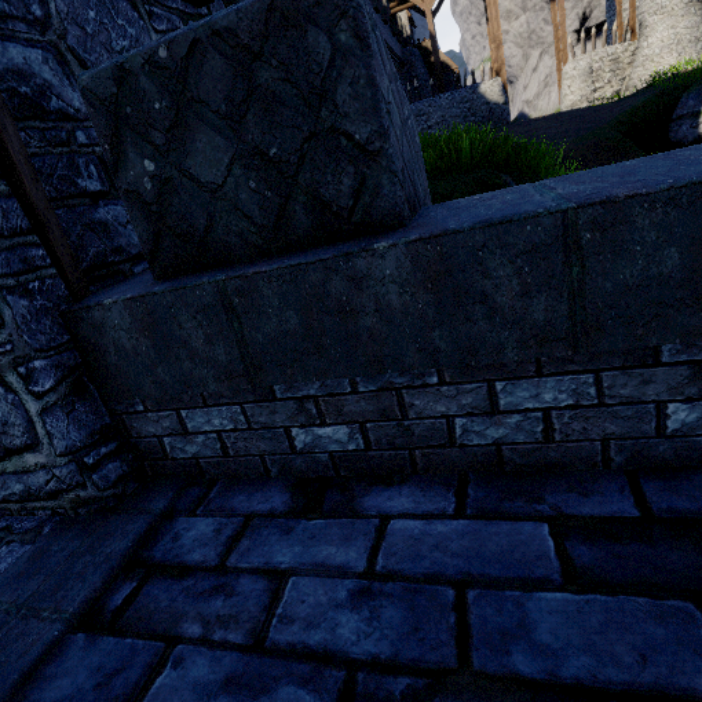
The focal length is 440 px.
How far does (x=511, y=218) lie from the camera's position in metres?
1.49

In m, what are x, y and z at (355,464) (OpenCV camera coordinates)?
(0.02, 0.53, 2.10)

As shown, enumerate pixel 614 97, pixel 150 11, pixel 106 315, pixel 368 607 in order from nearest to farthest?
pixel 368 607 < pixel 106 315 < pixel 150 11 < pixel 614 97

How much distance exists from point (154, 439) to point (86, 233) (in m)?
1.32

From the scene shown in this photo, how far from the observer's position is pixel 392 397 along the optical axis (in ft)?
6.21

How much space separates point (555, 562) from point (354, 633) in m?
0.68

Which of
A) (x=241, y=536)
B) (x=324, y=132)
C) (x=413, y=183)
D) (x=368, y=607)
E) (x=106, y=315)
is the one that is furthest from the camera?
(x=413, y=183)

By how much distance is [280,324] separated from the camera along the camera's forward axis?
1864 mm

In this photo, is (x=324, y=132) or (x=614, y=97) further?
(x=614, y=97)

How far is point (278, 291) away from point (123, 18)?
9.29ft

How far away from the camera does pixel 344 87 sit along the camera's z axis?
1.67 m

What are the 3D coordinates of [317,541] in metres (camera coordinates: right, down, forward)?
(-0.14, 0.75, 1.79)

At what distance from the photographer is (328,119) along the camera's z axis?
173cm

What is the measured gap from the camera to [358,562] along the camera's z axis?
1.65 m

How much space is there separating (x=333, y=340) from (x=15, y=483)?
1886mm

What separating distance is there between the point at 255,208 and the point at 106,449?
4.93 ft

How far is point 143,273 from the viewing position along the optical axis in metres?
2.83

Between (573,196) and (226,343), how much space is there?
1503 mm

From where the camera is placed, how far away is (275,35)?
5.39 ft

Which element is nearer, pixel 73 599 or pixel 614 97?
pixel 73 599

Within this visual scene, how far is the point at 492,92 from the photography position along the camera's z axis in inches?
1156

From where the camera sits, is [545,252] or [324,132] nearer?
[545,252]

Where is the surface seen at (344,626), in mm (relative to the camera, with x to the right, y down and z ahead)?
(-22, 867, 1438)
